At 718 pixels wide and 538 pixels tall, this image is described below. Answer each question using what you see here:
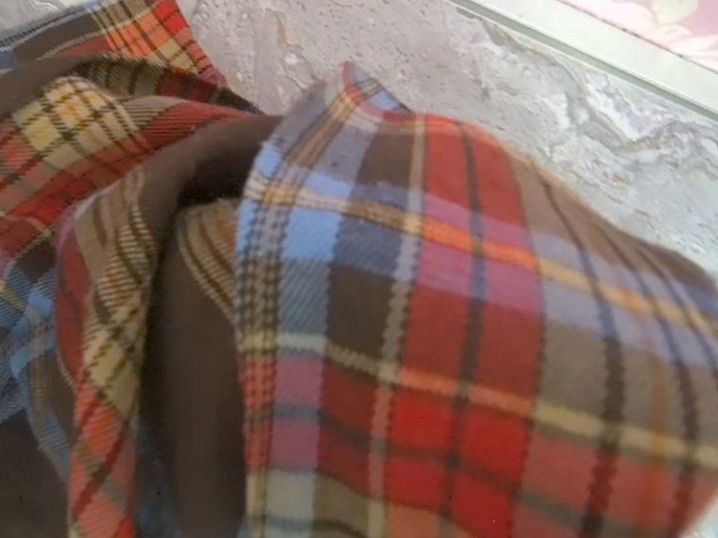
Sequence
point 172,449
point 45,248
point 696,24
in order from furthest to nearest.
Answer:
1. point 696,24
2. point 45,248
3. point 172,449

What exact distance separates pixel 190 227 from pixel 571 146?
23.4 centimetres

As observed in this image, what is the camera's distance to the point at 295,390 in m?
0.095

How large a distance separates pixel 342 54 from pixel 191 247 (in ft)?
0.625

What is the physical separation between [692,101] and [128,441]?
12.33 inches

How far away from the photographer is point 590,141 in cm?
31.3

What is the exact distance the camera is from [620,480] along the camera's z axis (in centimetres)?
8.2

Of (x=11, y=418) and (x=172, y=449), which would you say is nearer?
(x=172, y=449)

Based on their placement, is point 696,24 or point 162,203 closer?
point 162,203

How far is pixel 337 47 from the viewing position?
11.24 inches

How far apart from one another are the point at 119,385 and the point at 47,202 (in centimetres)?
7.0

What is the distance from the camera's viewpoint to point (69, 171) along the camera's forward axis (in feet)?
0.514

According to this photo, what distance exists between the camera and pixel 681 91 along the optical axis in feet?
1.090

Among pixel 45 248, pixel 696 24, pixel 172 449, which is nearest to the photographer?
pixel 172 449

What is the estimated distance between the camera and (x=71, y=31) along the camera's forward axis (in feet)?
0.814

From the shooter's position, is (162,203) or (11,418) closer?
(162,203)

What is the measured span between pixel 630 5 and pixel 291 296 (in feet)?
1.009

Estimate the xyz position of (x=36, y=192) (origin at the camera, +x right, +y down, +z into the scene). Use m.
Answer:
(-0.084, -0.018, 0.158)

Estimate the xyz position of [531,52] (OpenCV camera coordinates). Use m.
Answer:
(0.081, -0.098, 0.313)

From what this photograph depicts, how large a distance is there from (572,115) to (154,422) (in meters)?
0.253

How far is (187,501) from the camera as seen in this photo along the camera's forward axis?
0.404ft

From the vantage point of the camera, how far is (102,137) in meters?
0.154

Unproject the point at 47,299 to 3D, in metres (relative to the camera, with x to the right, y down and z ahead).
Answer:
(-0.084, 0.008, 0.167)
